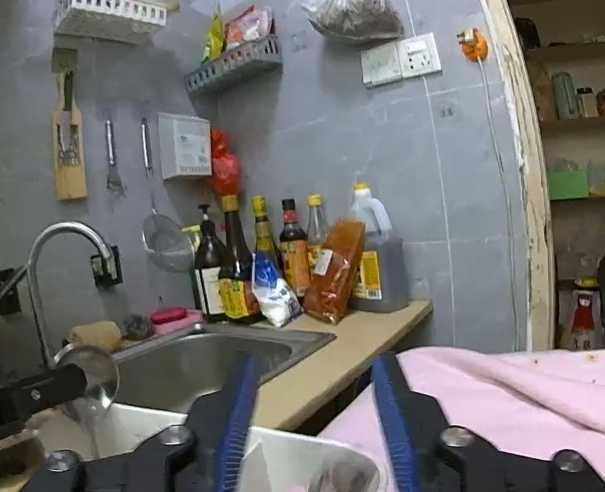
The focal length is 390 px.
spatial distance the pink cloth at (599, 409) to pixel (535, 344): 47.2 cm
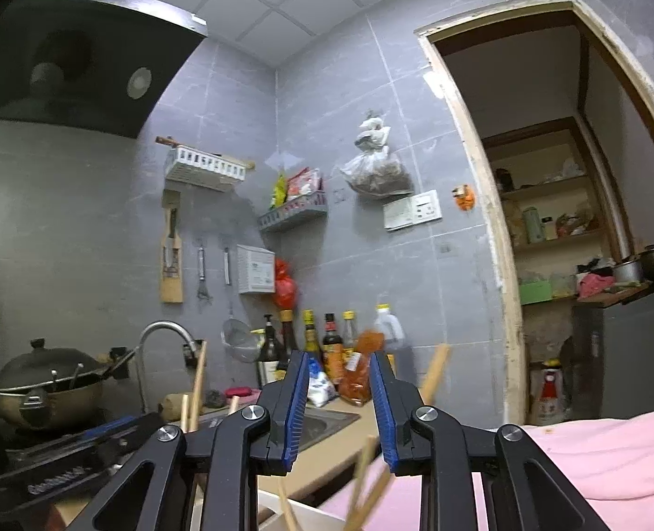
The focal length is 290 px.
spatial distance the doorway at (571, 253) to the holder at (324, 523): 210.8 cm
